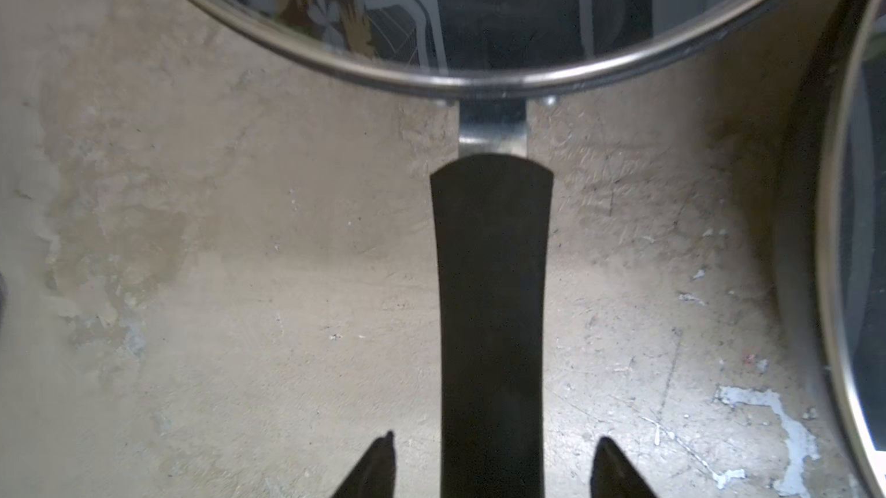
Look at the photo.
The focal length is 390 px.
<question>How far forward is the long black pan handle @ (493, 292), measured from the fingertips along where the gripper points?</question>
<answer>In the gripper's forward direction, the gap from the tips to the long black pan handle @ (493, 292) measures 2.6 centimeters.</answer>
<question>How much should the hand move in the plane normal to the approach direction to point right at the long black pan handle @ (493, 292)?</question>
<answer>The sideways and vertical offset from the gripper's axis to the long black pan handle @ (493, 292) is 0.1 centimeters left and 2.9 centimeters up.</answer>
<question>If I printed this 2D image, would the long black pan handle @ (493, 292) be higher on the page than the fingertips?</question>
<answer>Yes.</answer>
